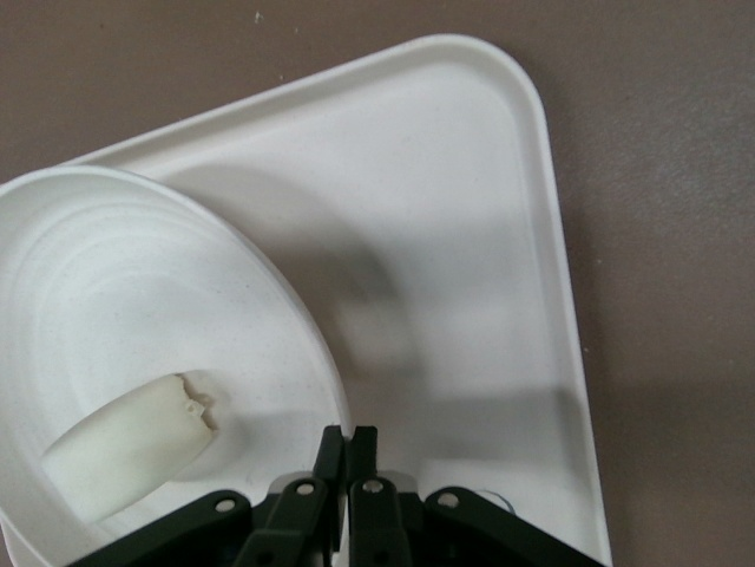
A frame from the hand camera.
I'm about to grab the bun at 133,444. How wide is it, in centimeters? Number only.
3.6
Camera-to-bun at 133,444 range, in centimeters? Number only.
16.5
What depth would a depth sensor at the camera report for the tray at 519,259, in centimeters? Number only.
15.4
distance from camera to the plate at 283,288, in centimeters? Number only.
15.5
